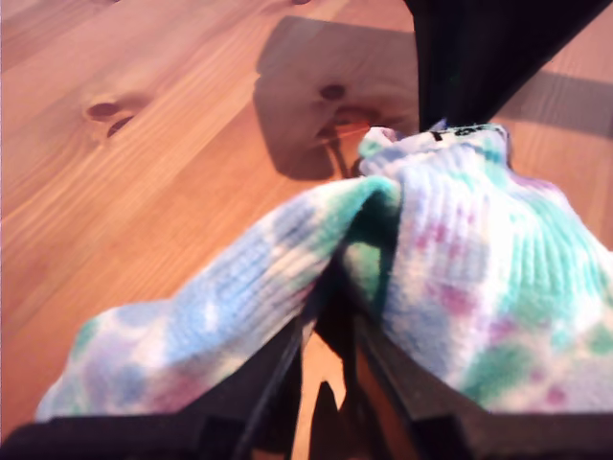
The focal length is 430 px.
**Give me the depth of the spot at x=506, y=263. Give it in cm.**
Somewhere near 12.1 centimetres.

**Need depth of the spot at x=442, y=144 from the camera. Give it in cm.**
Looks like 14.5 centimetres.

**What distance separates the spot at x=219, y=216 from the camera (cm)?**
About 20.2 centimetres.

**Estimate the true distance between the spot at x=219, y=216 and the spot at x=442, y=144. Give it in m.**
About 0.107 metres, straight-line.

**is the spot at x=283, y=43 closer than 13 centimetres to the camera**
nope

